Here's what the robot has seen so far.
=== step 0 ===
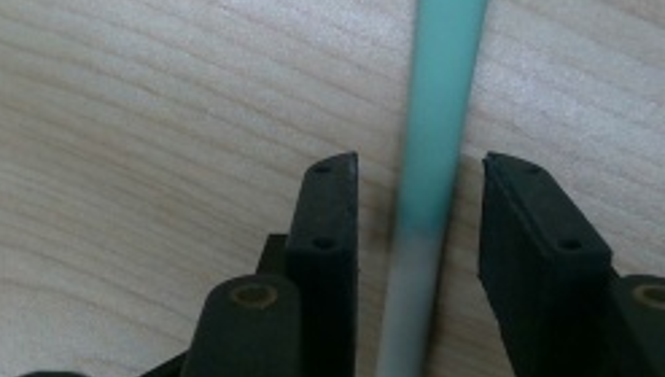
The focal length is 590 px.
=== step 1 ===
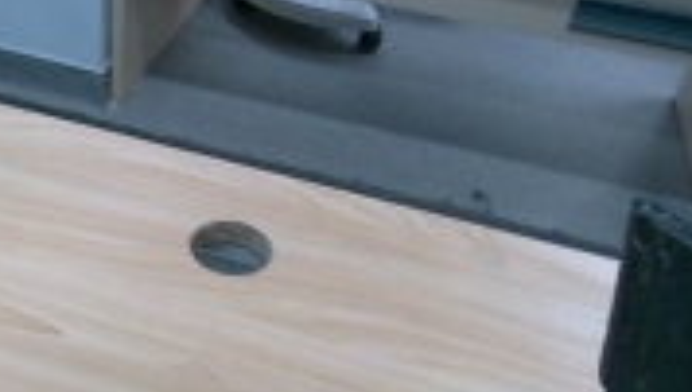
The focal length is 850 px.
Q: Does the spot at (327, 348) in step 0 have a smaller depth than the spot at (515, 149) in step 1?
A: yep
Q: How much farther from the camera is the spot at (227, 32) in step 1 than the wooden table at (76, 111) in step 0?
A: 188.0 centimetres
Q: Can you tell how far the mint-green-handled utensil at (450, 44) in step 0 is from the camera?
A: roughly 10.8 centimetres
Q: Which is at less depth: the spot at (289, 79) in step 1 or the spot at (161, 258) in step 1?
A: the spot at (161, 258) in step 1
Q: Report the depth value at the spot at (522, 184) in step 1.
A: roughly 169.5 centimetres
